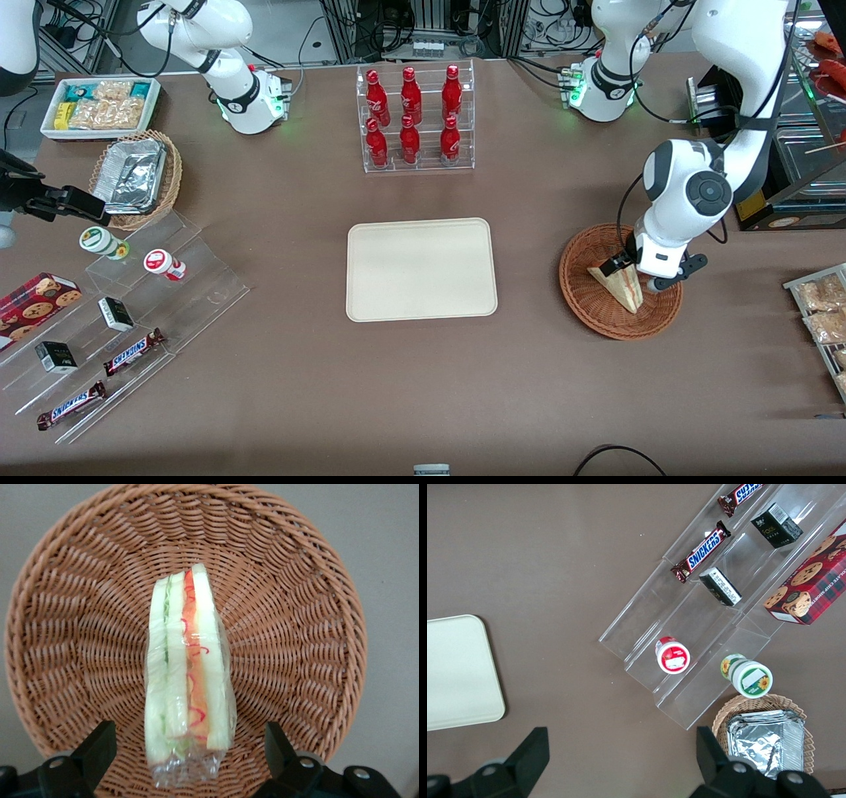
How far does the basket at 294,615 lie from the point of view of this shot?
about 9.3 inches
distance camera the sandwich at 188,681
about 5.9 inches
Which has the lower depth value, the point at 402,515 or the point at 207,693?
the point at 207,693
How far does the camera sit from the point at 320,559?
about 7.4 inches
Checking: how far is the point at 11,646 from my camera right now?
about 8.1 inches
depth of the point at 406,726
about 10.6 inches
depth from camera for the point at 185,541
about 9.0 inches
